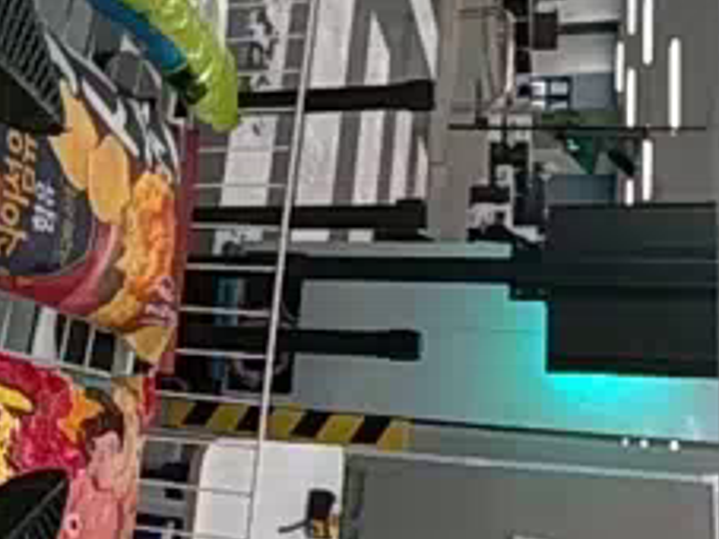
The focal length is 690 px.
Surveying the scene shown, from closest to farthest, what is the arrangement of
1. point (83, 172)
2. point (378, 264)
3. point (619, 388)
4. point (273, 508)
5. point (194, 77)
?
point (83, 172) < point (194, 77) < point (273, 508) < point (378, 264) < point (619, 388)

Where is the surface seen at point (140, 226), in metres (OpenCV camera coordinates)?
(-0.106, -0.020, 0.328)

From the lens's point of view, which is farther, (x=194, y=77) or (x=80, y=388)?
(x=194, y=77)

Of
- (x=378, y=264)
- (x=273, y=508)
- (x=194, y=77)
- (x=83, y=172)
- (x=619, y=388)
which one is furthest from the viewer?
(x=619, y=388)

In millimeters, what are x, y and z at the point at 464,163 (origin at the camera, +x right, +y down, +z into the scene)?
(1103, -1123, 7419)

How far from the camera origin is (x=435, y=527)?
1853 mm

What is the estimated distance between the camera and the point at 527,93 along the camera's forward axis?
288.75 inches

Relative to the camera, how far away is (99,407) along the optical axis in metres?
0.32

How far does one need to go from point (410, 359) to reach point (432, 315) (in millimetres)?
512

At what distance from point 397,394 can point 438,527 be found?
0.39m

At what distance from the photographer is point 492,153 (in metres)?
7.65

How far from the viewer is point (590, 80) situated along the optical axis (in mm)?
6891

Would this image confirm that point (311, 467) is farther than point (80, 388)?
Yes

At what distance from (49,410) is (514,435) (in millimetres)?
1771

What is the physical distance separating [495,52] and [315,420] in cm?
606.6

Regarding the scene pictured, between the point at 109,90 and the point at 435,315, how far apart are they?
177.7 centimetres

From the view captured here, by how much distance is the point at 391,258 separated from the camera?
137.6 cm

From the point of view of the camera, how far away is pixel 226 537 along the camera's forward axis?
826 mm

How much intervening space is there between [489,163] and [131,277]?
7.60m

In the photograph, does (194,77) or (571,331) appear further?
(571,331)

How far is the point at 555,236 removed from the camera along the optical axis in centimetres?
134.9

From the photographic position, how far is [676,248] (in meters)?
1.28

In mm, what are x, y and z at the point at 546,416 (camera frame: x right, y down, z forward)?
(514, 409, 1896)
